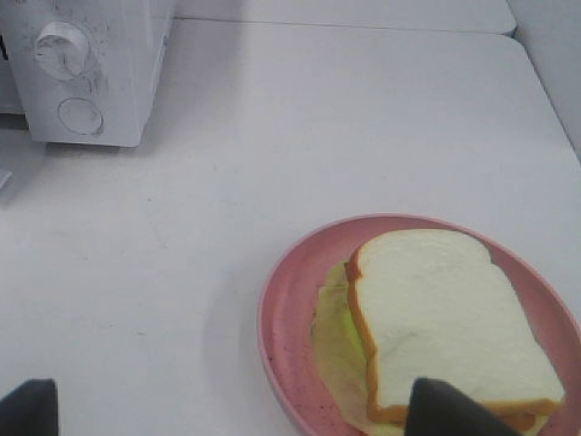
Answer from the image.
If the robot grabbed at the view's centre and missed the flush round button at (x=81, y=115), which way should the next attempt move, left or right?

Left.

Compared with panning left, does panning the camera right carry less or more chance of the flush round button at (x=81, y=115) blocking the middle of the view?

Less.

